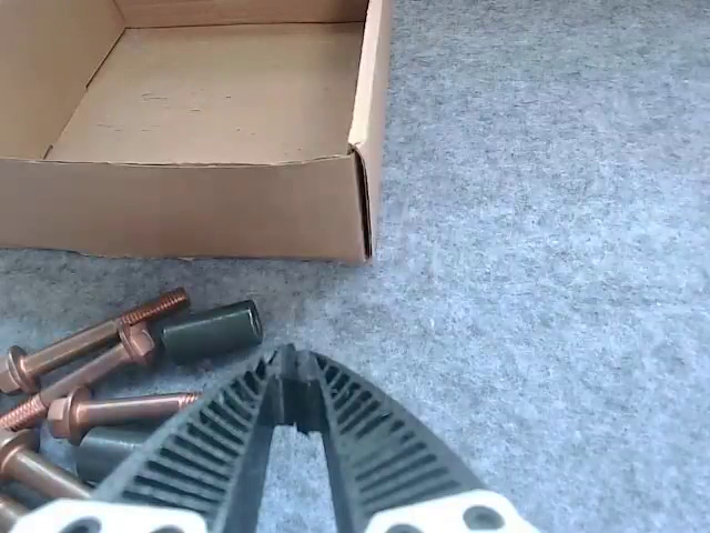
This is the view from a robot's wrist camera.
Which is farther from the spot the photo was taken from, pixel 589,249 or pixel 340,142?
pixel 340,142
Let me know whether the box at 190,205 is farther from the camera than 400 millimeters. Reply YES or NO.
NO
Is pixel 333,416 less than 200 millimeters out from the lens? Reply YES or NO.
YES
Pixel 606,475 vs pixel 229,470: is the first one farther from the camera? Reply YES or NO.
YES
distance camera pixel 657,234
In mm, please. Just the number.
212
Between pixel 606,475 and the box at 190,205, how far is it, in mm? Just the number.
169
